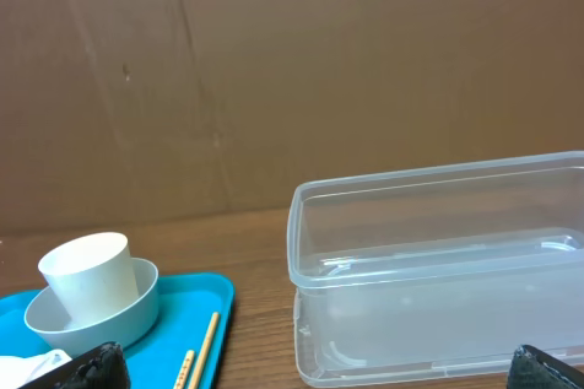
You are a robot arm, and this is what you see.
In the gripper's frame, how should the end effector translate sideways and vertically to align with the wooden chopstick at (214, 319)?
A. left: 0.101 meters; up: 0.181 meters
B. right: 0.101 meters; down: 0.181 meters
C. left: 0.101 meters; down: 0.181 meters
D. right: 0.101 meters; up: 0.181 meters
C. left: 0.101 meters; down: 0.181 meters

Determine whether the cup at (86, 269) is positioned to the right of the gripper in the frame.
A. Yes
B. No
B. No

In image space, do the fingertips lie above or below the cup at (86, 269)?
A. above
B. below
B. below

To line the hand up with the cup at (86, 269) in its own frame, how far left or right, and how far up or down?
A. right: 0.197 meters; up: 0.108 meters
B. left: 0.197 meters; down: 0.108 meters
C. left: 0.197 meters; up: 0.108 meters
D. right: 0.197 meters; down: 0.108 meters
B. left: 0.197 meters; down: 0.108 meters

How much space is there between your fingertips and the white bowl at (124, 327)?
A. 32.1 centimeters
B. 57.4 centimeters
A. 32.1 centimeters

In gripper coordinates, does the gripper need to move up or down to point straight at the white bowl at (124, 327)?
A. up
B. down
B. down

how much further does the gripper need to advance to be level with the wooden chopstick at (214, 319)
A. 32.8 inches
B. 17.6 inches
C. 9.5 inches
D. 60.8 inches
C. 9.5 inches

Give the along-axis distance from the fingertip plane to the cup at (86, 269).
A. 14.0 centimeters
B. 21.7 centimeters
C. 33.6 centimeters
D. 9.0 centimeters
B. 21.7 centimeters

